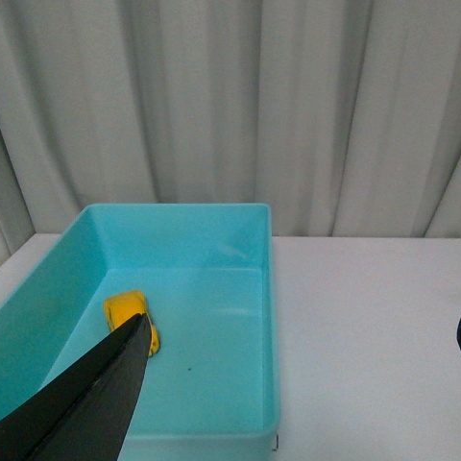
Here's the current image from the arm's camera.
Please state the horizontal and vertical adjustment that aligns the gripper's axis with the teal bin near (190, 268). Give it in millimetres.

108 millimetres left, 231 millimetres down

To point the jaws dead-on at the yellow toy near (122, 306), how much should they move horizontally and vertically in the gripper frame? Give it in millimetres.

156 millimetres left, 195 millimetres down

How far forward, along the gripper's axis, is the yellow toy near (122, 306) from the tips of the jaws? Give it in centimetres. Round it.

23 centimetres

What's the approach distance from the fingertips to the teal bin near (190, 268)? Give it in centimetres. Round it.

35 centimetres

